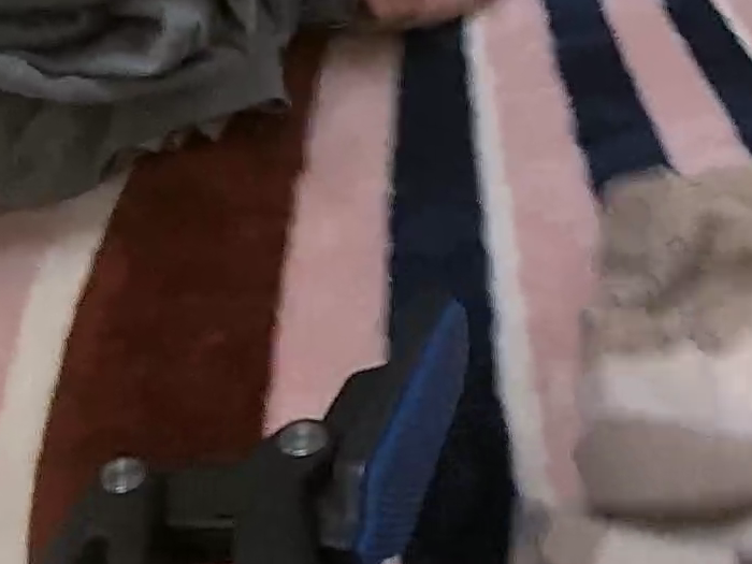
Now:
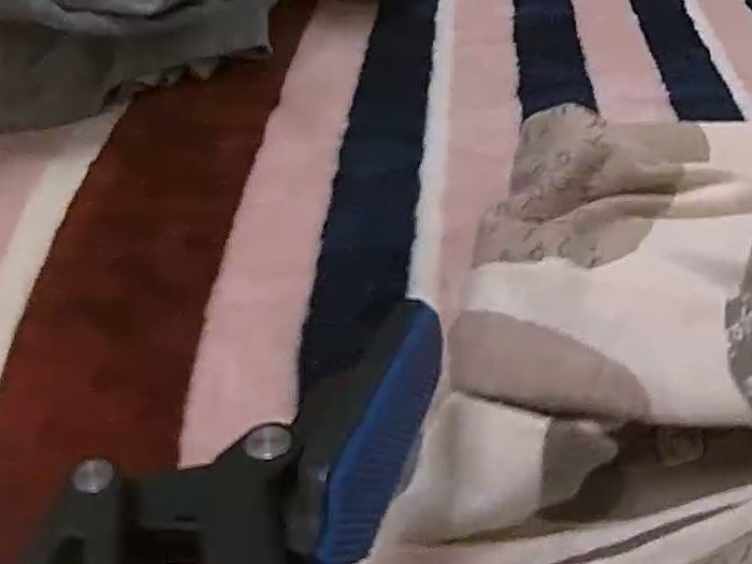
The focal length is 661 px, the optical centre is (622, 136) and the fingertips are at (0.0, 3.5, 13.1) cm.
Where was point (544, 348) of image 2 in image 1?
[697, 446]
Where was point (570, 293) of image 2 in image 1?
[710, 386]
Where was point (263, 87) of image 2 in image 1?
[286, 144]
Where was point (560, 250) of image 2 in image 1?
[690, 341]
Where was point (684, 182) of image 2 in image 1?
out of view
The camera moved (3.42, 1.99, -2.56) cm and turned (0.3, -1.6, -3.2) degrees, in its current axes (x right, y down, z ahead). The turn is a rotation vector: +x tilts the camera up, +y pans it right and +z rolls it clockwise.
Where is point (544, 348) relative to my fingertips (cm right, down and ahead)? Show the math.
In image 1: (697, 446)
Lens distortion: large, but it mostly cancels out here
Corrected for the turn = (697, 446) rotated by (-0.3, 1.6, 3.2) degrees = (698, 455)
Parallax in x = 698 - 544 = 154 px
Pixels from centre = 698 - 622 = 76 px
Depth = (focal length * move right - pixels from centre * move ahead) / parallax = (661 * 3.42 - 76 * (-2.56)) / 154 = (2260.62 - (-194.56)) / 154 = 2455.18 / 154 = 15.9 cm
Right of the camera ~ -1.9 cm
Down from the camera ~ 5.3 cm
From the fingertips = (right, down, depth) - fingertips = (-1.9, 5.3, 15.9) - (0.0, 3.5, 13.1) = (-1.9, 1.8, 2.8) cm
Would the fingertips close on that exact spot? no
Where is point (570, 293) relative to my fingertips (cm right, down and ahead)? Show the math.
In image 1: (710, 386)
Lens distortion: large, but it mostly cancels out here
Corrected for the turn = (710, 386) rotated by (-0.3, 1.6, 3.2) degrees = (715, 396)
Parallax in x = 715 - 570 = 145 px
Pixels from centre = 715 - 622 = 93 px
Depth = (focal length * move right - pixels from centre * move ahead) / parallax = (661 * 3.42 - 93 * (-2.56)) / 145 = (2260.62 - (-238.08)) / 145 = 2498.7 / 145 = 17.2 cm
Right of the camera = (x - centre x) * depth / focal length = (570 - 622) * 17.2 / 661 = -1.4 cm
Down from the camera = (y - centre y) * depth / focal length = (293 - 136) * 17.2 / 661 = 4.1 cm
From the fingertips = (right, down, depth) - fingertips = (-1.4, 4.1, 17.2) - (0.0, 3.5, 13.1) = (-1.4, 0.6, 4.1) cm
Would the fingertips close on that exact spot? no
